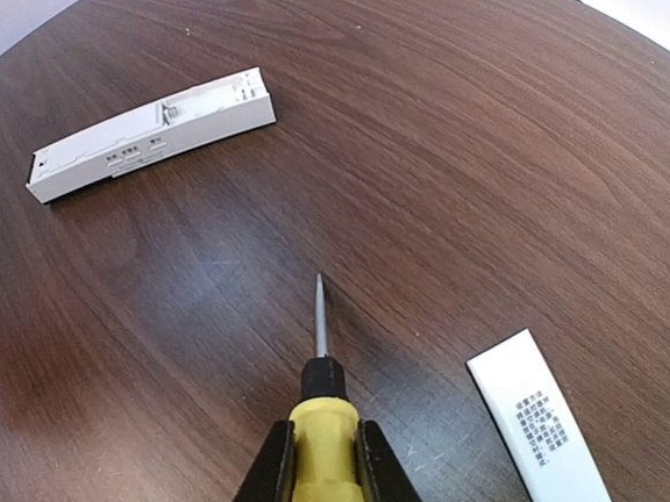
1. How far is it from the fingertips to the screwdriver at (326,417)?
The gap is 14 mm.
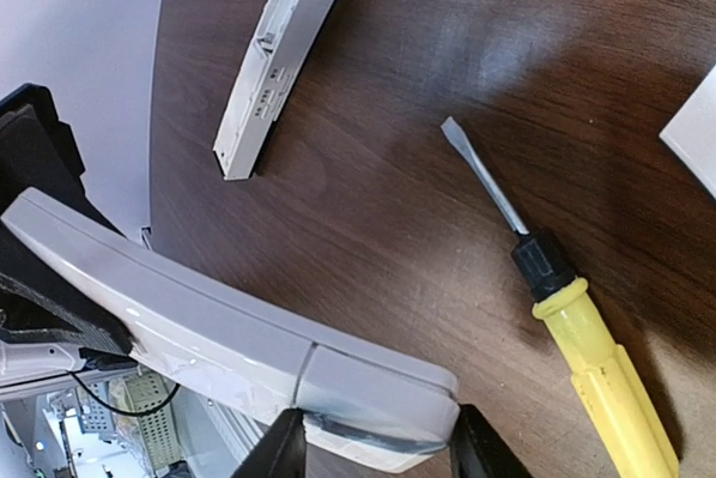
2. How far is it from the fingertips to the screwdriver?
The gap is 66 mm.
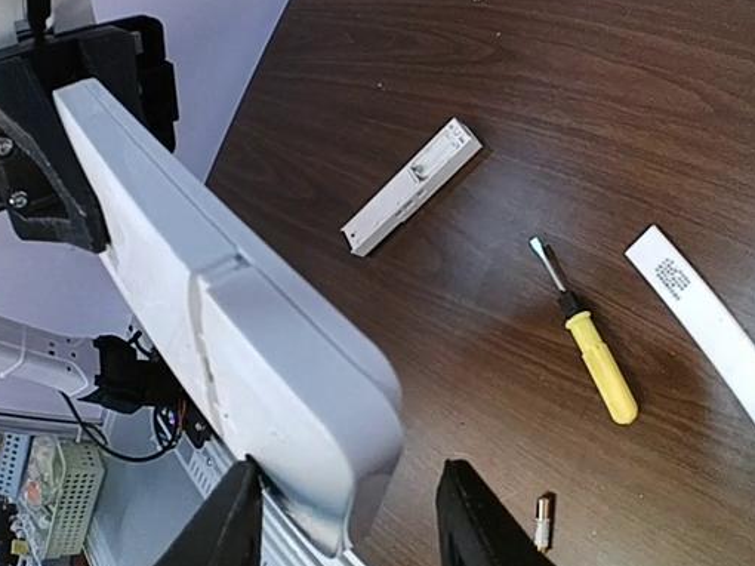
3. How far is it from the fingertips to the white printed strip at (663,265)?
The gap is 287 mm.
